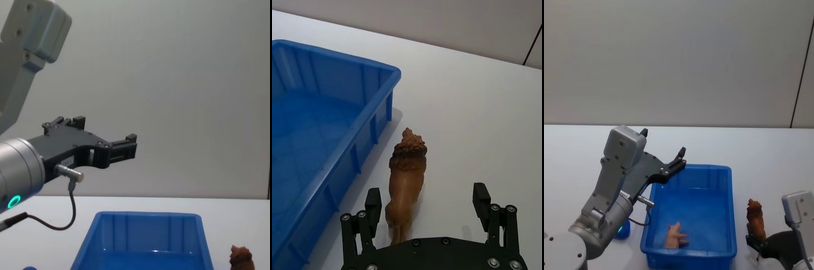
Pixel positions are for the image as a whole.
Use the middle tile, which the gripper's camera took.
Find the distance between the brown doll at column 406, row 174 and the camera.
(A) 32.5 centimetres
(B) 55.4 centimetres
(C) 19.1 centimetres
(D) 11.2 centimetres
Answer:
C
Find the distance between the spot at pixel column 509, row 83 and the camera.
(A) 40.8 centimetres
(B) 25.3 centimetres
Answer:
A
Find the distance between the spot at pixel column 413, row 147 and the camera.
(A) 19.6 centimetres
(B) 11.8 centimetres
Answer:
A
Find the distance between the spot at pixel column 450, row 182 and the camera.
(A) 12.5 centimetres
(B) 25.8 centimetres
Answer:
B
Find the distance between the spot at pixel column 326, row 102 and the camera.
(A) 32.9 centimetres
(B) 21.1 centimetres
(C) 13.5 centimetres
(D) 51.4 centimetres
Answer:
A
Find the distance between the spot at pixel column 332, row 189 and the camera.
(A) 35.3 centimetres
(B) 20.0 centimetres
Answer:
B
